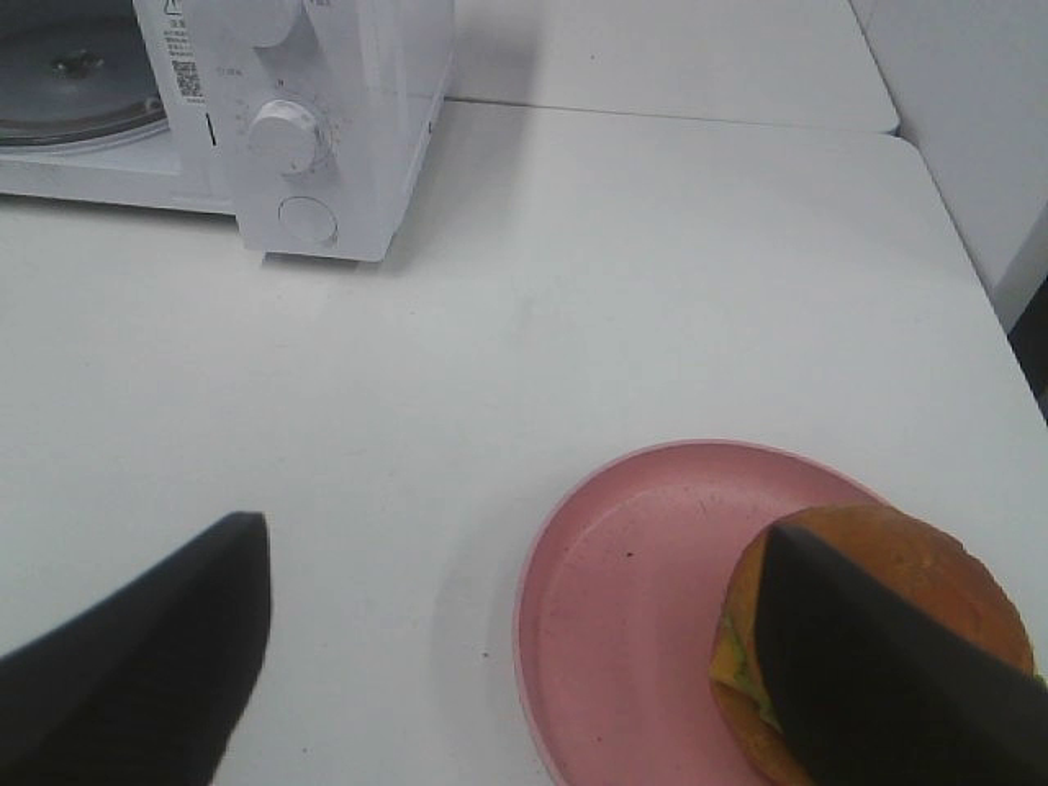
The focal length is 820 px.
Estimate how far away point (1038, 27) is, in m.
0.53
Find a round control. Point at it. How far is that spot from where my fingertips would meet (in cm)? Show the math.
Where the fingertips would meet: pixel (525, 575), depth ≈ 12.0 cm
Round control: pixel (285, 138), depth ≈ 45.3 cm
Forward = object depth - fingertip depth = 45.3 - 12.0 = 33.3 cm
Right of the fingertips ≈ -13.2 cm
Down from the fingertips ≈ -15.5 cm
Straight-line distance = √(forward² + right² + down²) = √(33.3² + (-13.2)² + (-15.5)²) = 39.0 cm
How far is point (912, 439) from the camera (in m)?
0.46
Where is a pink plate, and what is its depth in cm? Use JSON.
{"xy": [624, 580], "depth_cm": 38.7}
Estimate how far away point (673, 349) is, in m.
0.51
